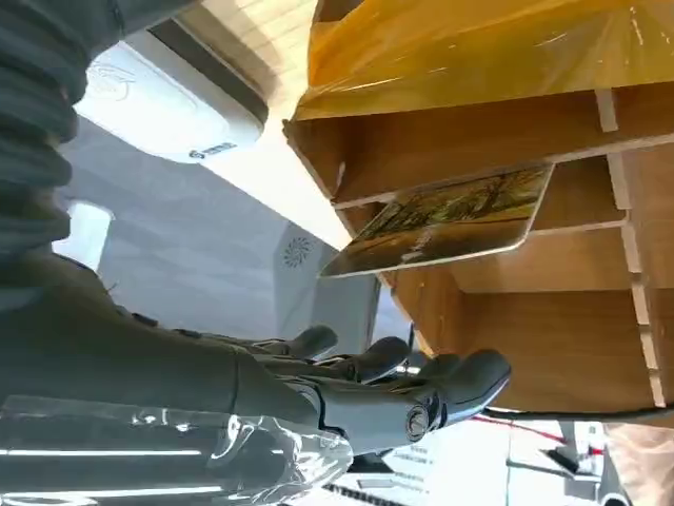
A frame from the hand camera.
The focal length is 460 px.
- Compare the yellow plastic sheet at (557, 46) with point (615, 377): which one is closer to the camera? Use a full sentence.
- Of the two, the yellow plastic sheet at (557, 46) and point (615, 377), the one nearest the camera is the yellow plastic sheet at (557, 46).
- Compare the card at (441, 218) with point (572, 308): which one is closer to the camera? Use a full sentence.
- Of the two, the card at (441, 218) and point (572, 308), the one nearest the camera is the card at (441, 218).
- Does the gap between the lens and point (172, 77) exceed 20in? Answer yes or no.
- no
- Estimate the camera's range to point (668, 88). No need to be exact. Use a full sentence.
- The distance from the camera to point (668, 88) is 11cm.
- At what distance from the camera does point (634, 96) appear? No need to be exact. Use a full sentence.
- Point (634, 96) lies at roughly 11cm from the camera.
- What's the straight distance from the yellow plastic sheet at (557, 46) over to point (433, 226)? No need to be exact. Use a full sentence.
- The yellow plastic sheet at (557, 46) and point (433, 226) are 5cm apart.
